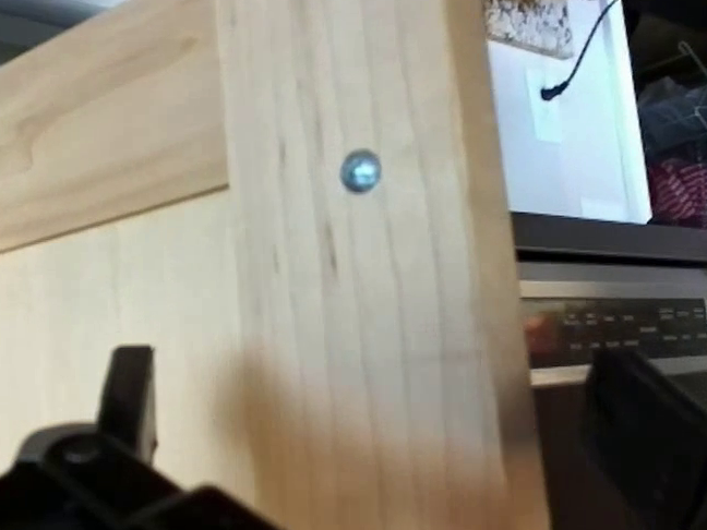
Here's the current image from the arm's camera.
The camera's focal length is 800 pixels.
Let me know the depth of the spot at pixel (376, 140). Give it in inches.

6.5

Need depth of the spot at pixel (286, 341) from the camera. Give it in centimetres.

17.3

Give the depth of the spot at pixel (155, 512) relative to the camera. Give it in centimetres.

9.0

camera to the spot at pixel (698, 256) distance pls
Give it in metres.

0.888

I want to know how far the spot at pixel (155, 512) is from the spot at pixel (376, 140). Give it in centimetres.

9.6

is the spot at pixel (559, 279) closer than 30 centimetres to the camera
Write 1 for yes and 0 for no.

0

